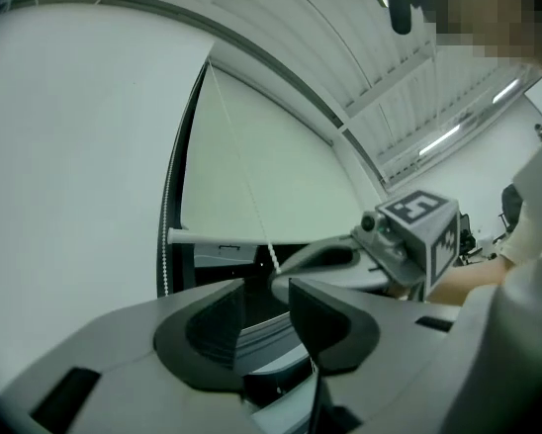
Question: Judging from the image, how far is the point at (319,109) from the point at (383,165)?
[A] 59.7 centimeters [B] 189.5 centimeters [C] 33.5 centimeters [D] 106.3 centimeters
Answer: B

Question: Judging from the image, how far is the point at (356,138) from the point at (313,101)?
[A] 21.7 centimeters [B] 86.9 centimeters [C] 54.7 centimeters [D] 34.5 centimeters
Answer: B

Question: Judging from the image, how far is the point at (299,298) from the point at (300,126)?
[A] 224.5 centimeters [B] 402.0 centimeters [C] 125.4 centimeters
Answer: C

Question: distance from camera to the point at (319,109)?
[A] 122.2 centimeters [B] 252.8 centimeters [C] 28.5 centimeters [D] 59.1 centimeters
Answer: A

